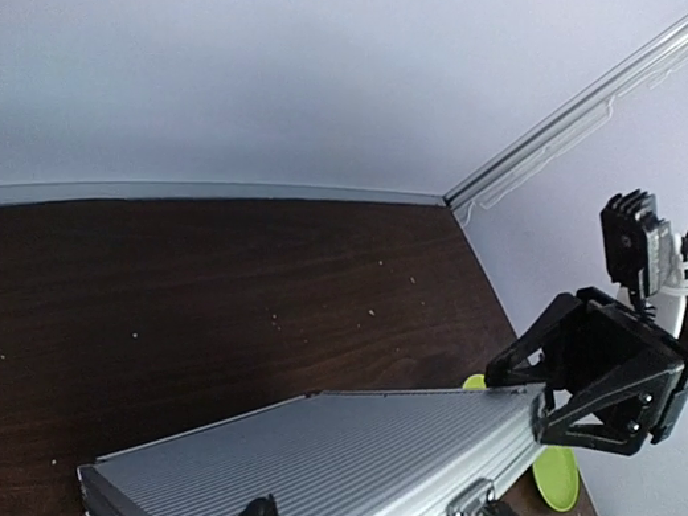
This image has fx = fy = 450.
shallower of the point at (521, 490) and the point at (293, 90) ... the point at (293, 90)
far object the point at (405, 261) vs the point at (263, 136) ... the point at (405, 261)
camera range to the point at (409, 424) ... 20.6 centimetres
